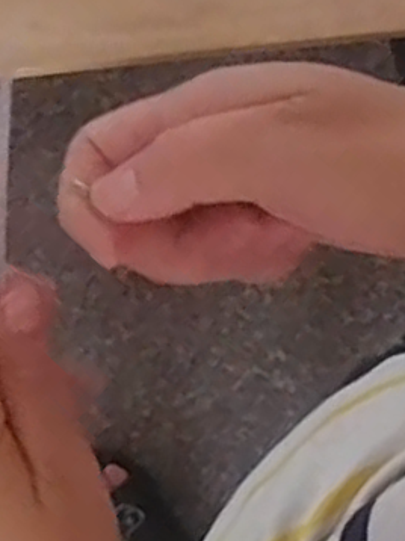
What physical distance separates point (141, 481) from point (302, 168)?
1.048 metres

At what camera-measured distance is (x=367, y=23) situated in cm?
64.6

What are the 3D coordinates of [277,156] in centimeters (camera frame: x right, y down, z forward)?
(1.9, -2.9, 24.4)

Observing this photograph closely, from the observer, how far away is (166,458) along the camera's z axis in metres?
1.249

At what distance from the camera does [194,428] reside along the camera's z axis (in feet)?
4.102

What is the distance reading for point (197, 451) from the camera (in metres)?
1.255

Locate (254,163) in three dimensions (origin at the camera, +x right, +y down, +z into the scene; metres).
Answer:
(0.013, -0.027, 0.244)

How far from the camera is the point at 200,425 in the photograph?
4.107ft

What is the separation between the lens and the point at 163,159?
244mm

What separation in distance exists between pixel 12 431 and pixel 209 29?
43.1 cm

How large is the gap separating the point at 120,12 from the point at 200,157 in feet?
1.368

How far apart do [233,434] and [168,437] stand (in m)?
0.084

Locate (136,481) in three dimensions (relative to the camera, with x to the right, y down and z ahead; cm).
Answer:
(-8.3, 25.9, 124.6)

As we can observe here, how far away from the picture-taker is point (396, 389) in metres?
0.479

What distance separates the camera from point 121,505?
1.213 m

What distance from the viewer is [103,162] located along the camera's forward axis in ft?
0.860
